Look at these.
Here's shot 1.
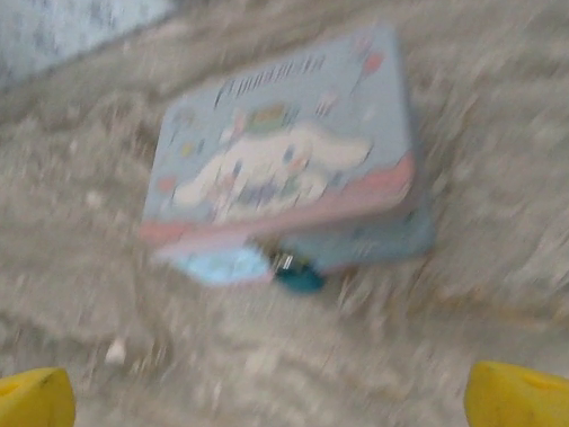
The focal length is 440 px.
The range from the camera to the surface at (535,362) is 22.1 cm.
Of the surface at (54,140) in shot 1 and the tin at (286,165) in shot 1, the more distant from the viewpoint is the surface at (54,140) in shot 1.
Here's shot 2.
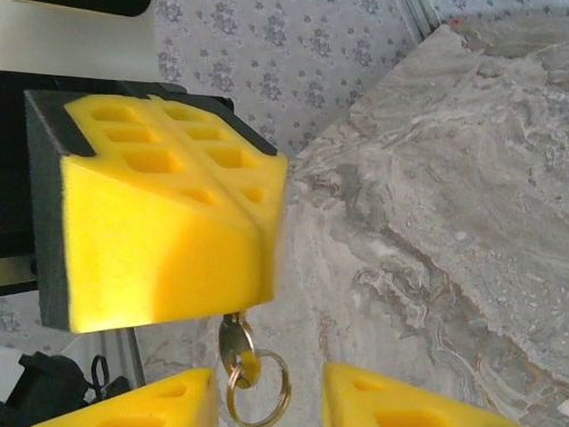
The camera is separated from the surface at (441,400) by 7.4 cm.
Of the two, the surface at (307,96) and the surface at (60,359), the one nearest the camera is the surface at (60,359).
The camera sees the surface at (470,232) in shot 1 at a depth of 26.6 cm.
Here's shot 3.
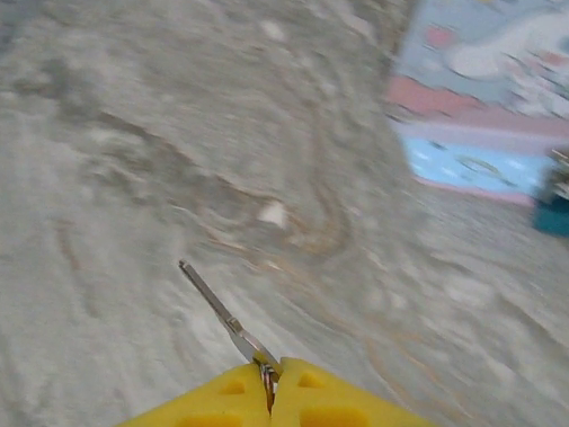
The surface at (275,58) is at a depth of 37.2 cm.
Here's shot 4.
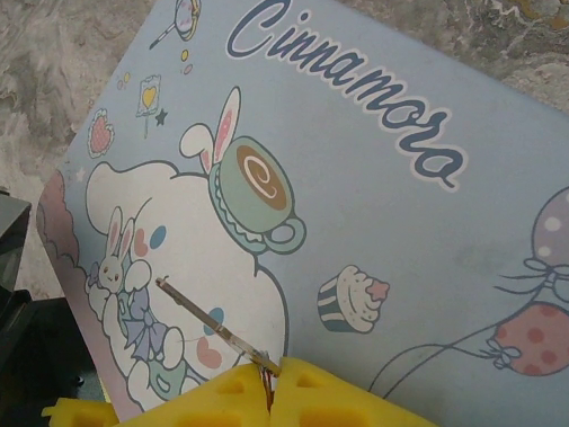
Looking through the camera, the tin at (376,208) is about 9.4 cm away.
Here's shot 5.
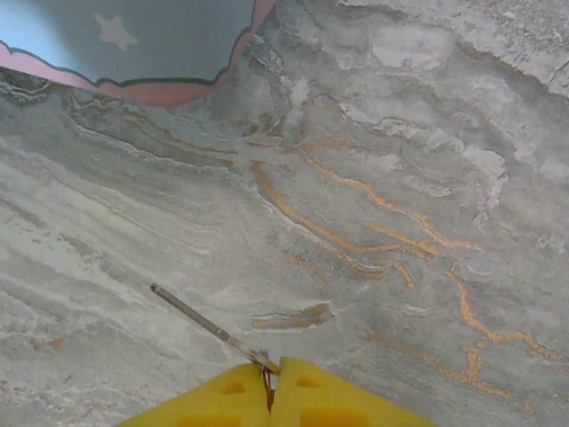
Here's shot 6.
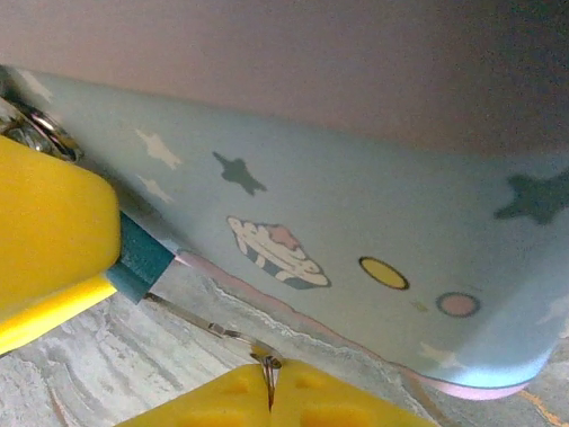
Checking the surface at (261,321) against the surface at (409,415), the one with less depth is the surface at (409,415).
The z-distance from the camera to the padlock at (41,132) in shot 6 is 7.2 cm.
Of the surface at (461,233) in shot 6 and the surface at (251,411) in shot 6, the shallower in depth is the surface at (461,233) in shot 6.
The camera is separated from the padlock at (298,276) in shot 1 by 27.5 cm.
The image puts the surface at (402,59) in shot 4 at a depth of 10.0 cm.
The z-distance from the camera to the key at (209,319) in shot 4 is 11.1 cm.
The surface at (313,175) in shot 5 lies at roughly 13.8 cm from the camera.
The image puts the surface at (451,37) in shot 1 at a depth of 34.1 cm.
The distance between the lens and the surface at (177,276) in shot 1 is 35.2 cm.
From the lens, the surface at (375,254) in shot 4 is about 9.2 cm away.
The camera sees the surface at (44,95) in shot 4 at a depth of 36.7 cm.
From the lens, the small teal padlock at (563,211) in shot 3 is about 21.3 cm away.
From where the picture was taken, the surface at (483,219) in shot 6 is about 4.4 cm away.
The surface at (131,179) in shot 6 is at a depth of 7.5 cm.
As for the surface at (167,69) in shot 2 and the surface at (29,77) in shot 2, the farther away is the surface at (167,69) in shot 2.
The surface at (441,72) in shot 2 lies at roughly 65.2 cm from the camera.
